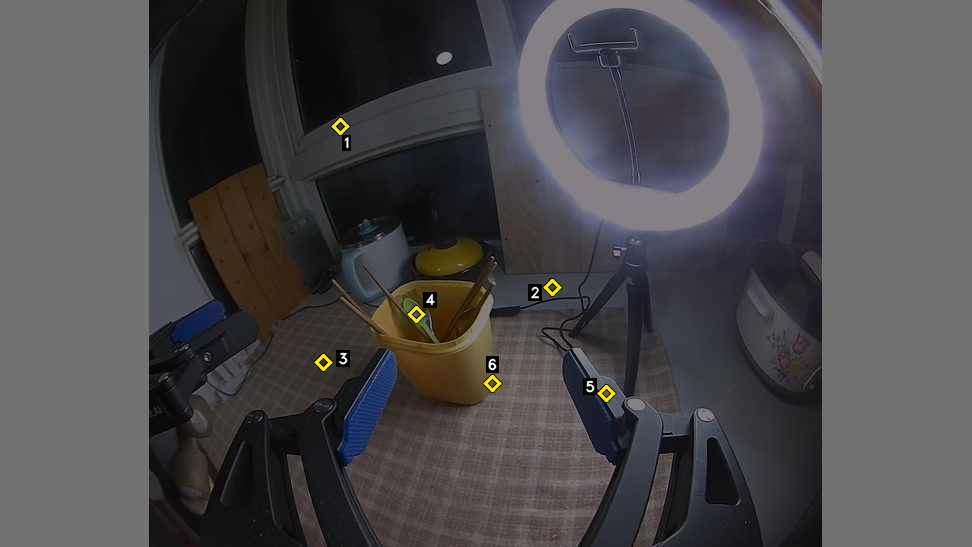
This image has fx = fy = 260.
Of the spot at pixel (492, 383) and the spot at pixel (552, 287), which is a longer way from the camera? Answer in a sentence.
I think the spot at pixel (552, 287).
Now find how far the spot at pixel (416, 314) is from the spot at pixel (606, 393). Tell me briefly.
approx 31.6 cm
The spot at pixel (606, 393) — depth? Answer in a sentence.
It's roughly 7.7 cm from the lens.
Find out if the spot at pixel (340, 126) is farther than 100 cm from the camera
No.
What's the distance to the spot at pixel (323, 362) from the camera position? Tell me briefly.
Looks like 43.6 cm.
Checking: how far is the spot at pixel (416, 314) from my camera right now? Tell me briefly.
Somewhere near 36.0 cm.
